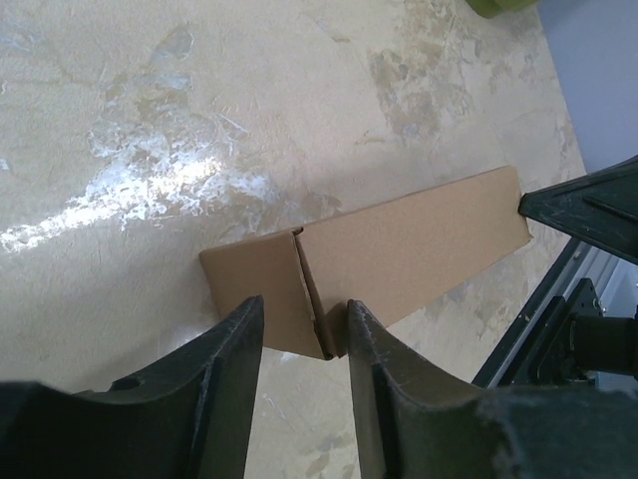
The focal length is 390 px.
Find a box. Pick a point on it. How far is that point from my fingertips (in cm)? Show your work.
Where the fingertips would meet: pixel (303, 307), depth ~ 14.8 cm
Box: pixel (393, 254), depth ~ 16.9 cm
Forward = object depth - fingertip depth = 16.9 - 14.8 = 2.1 cm
Right of the fingertips ~ 3.8 cm
Down from the fingertips ~ -1.9 cm
Total distance = sqrt(forward**2 + right**2 + down**2) = sqrt(2.1**2 + 3.8**2 + (-1.9)**2) = 4.7 cm
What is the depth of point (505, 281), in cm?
40.7
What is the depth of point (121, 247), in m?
0.189
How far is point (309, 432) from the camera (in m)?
0.243
